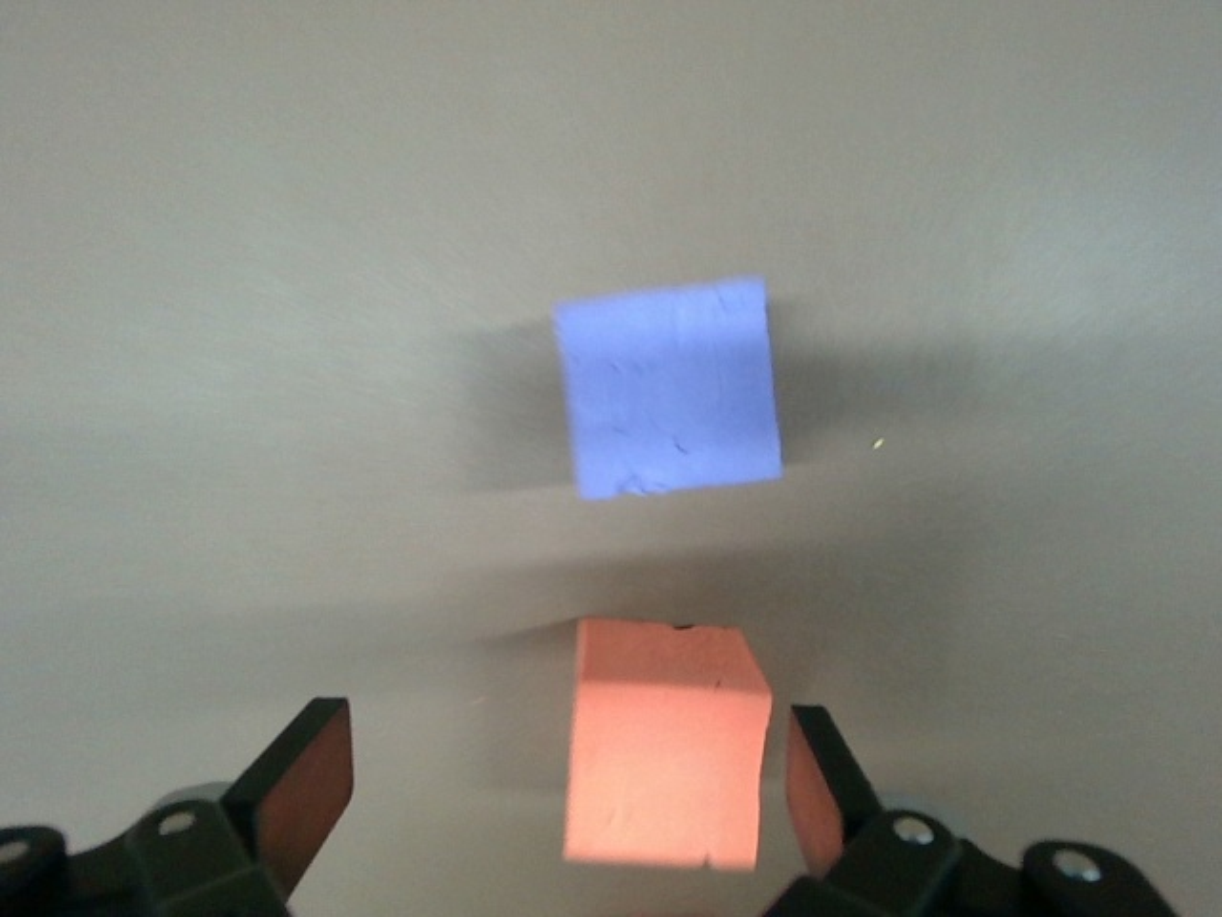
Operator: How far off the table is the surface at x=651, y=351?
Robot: 5.8cm
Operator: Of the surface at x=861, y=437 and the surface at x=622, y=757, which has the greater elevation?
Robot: the surface at x=622, y=757
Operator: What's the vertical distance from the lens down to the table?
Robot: 27.8cm
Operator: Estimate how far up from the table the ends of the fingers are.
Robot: 12.4cm
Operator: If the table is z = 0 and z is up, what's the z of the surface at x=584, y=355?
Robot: 5.8cm
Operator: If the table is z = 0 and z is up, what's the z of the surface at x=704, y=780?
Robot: 5.7cm
